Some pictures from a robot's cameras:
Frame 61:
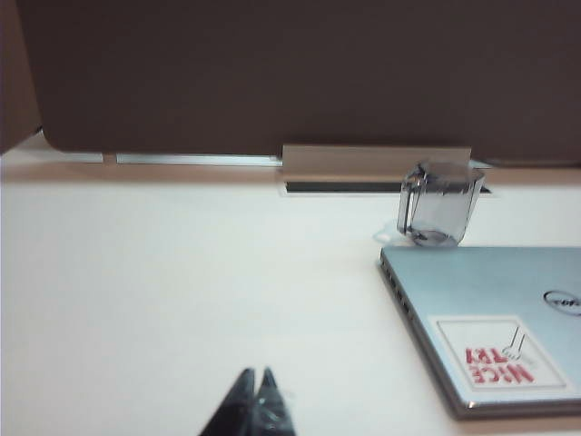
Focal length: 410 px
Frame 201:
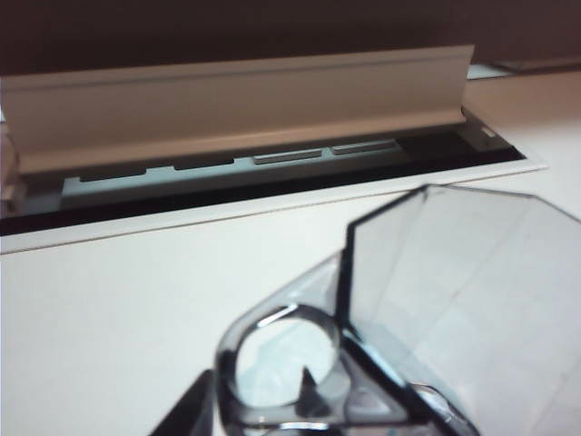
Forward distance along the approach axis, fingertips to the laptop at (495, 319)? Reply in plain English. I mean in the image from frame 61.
Around 23.5 cm forward.
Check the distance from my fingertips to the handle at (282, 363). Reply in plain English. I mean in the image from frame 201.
My estimate: 9.7 cm.
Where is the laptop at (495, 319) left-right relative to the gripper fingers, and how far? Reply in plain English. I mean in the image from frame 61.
Maybe 19.4 cm to the right.
